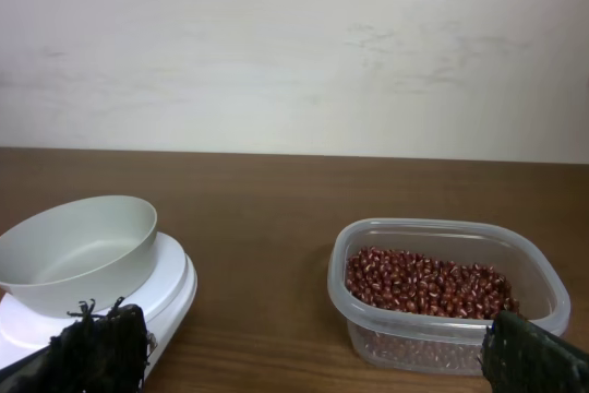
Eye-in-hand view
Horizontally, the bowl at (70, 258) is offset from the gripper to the left.
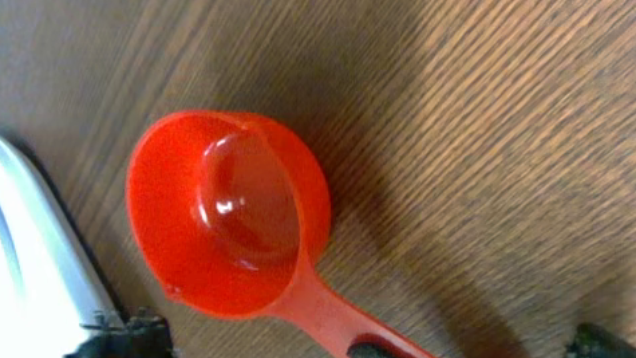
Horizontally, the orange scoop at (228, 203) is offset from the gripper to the left.
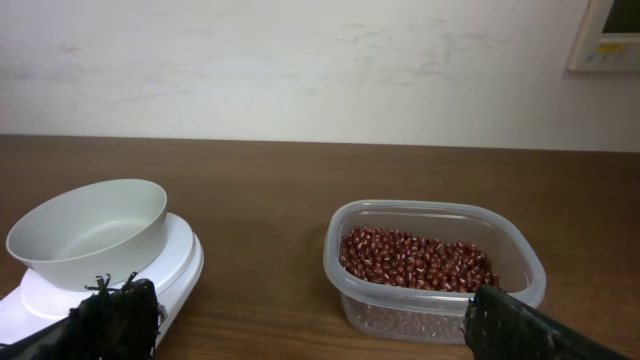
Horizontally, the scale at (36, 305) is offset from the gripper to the left.
